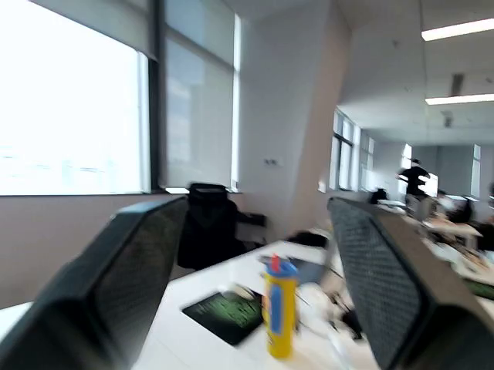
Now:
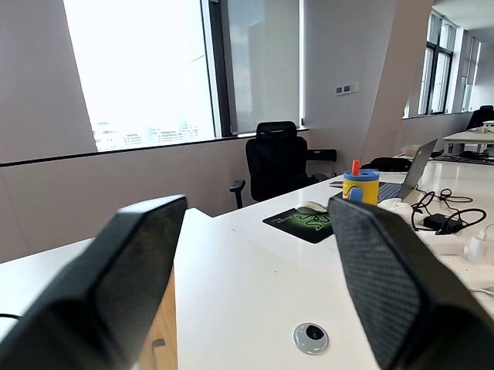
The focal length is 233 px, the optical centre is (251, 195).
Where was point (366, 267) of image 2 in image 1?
on the gripper
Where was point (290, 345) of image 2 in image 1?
out of view
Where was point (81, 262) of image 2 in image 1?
on the gripper
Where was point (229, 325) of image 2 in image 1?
out of view
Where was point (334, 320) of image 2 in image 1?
out of view
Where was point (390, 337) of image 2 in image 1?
on the gripper
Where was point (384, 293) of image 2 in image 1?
on the gripper
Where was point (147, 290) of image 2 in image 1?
on the gripper
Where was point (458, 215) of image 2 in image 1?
hidden
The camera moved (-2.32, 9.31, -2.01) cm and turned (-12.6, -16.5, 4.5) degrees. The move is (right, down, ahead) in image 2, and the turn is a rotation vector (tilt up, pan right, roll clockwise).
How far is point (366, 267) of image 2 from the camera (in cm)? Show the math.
Match in image 1: it moves with the camera, so can't triangulate
Depth by eye: about 7.3 cm
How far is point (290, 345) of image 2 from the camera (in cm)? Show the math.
Match in image 1: out of view, so can't triangulate
Depth by eye: about 37.3 cm
